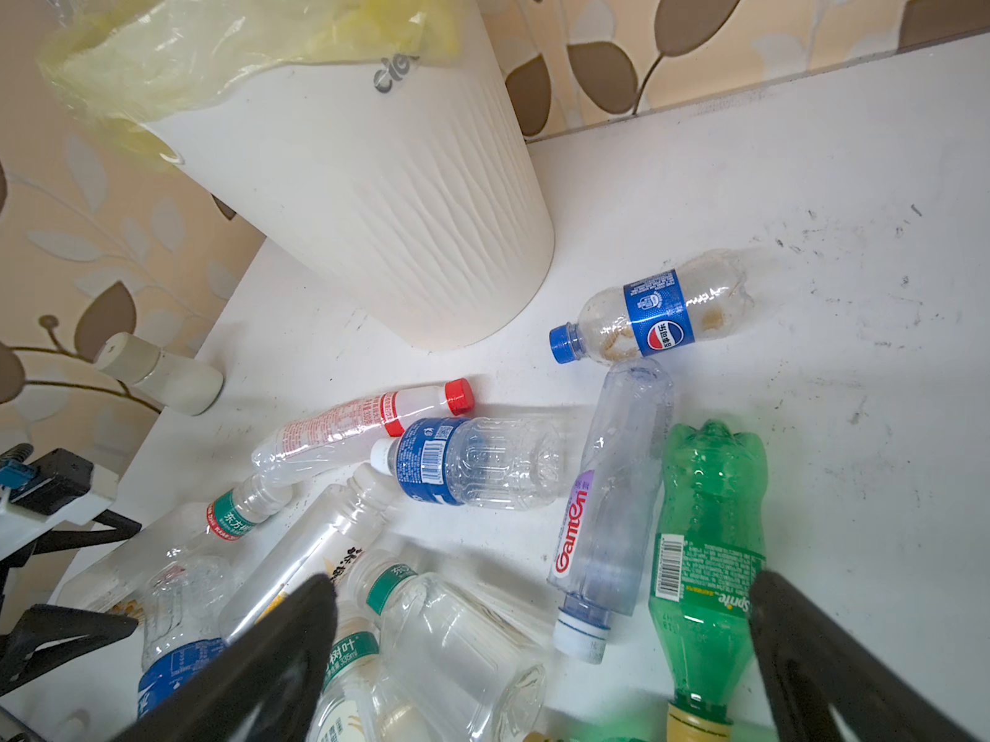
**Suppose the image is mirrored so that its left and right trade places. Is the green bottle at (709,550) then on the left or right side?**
left

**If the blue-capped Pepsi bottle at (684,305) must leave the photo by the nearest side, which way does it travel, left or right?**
right

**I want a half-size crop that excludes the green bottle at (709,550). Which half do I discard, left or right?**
right

